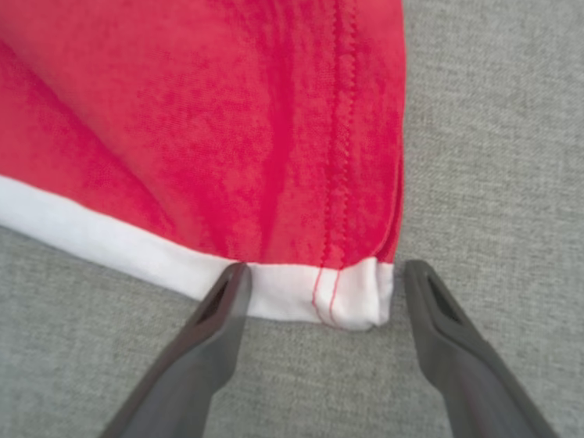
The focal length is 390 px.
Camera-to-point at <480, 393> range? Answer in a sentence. In camera coordinates, the point at <480, 393> has a depth of 65mm.
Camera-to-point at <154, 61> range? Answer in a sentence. In camera coordinates, the point at <154, 61> has a depth of 110mm.
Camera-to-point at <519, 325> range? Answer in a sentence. In camera coordinates, the point at <519, 325> has a depth of 93mm.
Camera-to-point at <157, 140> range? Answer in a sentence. In camera coordinates, the point at <157, 140> has a depth of 106mm.
